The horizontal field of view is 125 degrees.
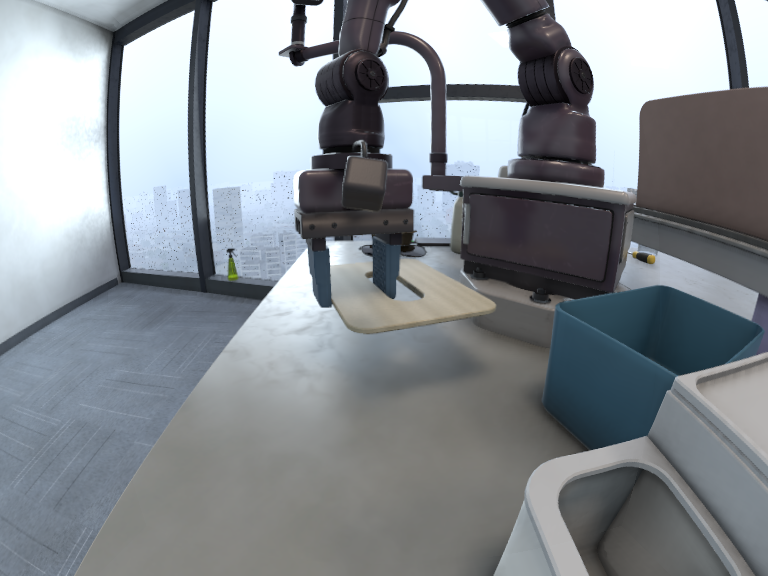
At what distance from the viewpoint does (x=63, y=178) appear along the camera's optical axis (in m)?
2.10

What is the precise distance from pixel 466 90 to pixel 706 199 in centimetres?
173.3

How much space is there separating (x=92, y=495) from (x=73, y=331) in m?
1.83

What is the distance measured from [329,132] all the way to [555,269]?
27.7cm

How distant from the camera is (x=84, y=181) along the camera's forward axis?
239.1cm

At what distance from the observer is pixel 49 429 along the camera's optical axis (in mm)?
989

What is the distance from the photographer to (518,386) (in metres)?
0.29

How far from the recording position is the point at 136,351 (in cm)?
176.0

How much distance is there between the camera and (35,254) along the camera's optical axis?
6.072ft

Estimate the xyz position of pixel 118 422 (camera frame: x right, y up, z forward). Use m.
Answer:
(-1.164, -0.590, 1.156)

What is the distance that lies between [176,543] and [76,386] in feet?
6.54

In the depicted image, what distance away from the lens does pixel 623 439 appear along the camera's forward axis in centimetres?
16.9

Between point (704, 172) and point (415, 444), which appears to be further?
point (704, 172)

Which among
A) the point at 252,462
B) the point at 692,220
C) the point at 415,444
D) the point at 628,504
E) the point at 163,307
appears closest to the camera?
the point at 628,504

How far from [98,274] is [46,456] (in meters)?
2.52

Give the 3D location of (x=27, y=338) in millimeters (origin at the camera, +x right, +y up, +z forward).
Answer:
(-2811, -398, 1731)

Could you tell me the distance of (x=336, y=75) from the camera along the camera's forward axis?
237 millimetres

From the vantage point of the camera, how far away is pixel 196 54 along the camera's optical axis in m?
2.15

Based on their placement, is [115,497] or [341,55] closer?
[341,55]

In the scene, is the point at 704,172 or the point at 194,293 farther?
the point at 194,293

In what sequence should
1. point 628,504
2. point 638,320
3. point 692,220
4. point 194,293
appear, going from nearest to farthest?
point 628,504 < point 638,320 < point 692,220 < point 194,293

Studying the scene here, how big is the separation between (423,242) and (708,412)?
79.7 centimetres

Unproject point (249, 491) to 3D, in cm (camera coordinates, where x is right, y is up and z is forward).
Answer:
(-8.2, -12.4, 17.9)
